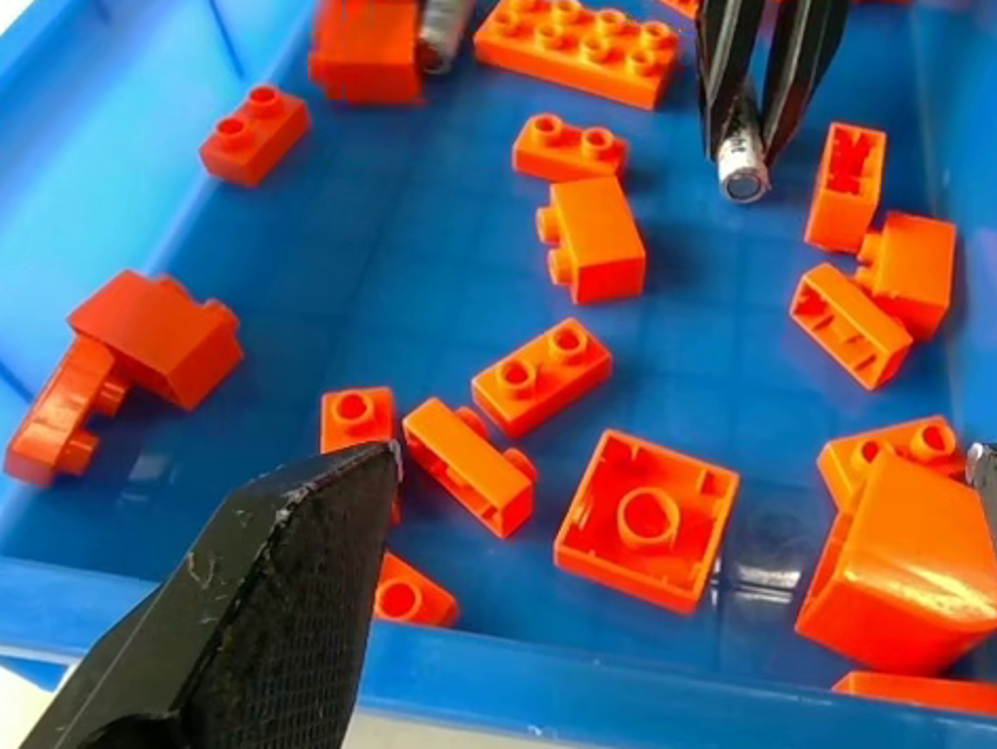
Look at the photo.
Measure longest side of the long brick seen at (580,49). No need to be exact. 2 inches
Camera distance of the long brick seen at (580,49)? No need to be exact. 10 inches
